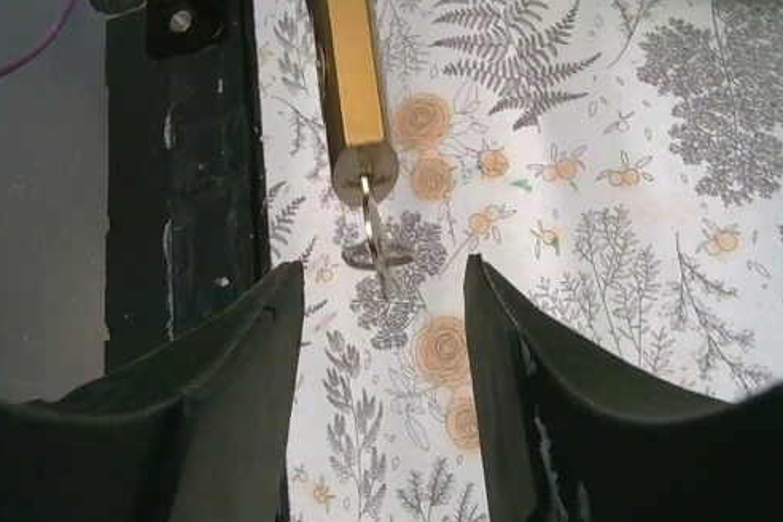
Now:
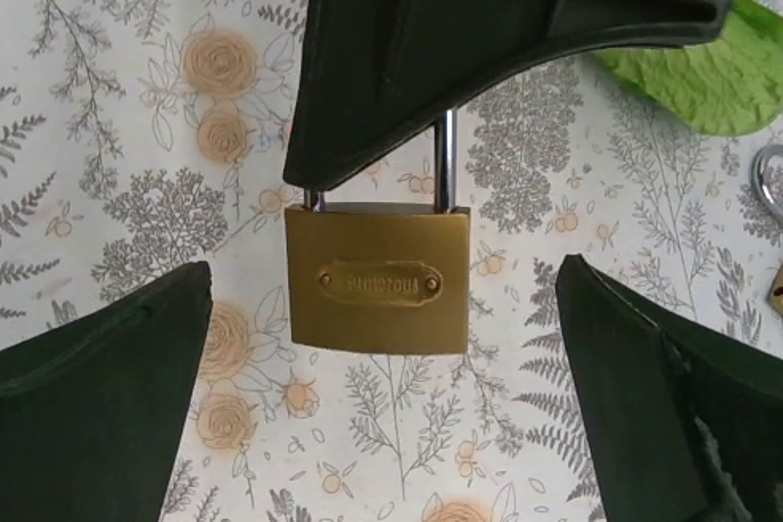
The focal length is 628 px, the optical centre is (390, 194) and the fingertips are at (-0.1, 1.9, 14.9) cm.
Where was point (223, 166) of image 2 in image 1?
[435, 202]
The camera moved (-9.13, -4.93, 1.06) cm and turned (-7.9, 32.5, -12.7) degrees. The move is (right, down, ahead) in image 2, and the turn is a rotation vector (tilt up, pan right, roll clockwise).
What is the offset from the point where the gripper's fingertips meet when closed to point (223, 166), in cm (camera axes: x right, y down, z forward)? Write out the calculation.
Match in image 1: (435, 202)
Lens distortion: small
Without the rotation = (435, 202) rotated by (7.9, -32.5, 12.7) degrees = (59, 75)
Shift in x = 59 - 223 = -164 px
Pixels from centre = 59 - 390 = -331 px
Depth = (focal length * move right - pixels from centre * move ahead) / shift = (628 * (-9.13) - (-331) * 1.06) / (-164) = (-5733.64 - (-350.86)) / (-164) = -5382.78 / (-164) = 32.8 cm
Right of the camera = (x - centre x) * depth / focal length = (223 - 390) * 32.8 / 628 = -8.7 cm
Down from the camera = (y - centre y) * depth / focal length = (166 - 194) * 32.8 / 628 = -1.5 cm
From the fingertips = (right, down, depth) - fingertips = (-8.7, -1.5, 32.8) - (-0.1, 1.9, 14.9) = (-8.6, -3.4, 17.9) cm
Is that point where the fingertips would close? no
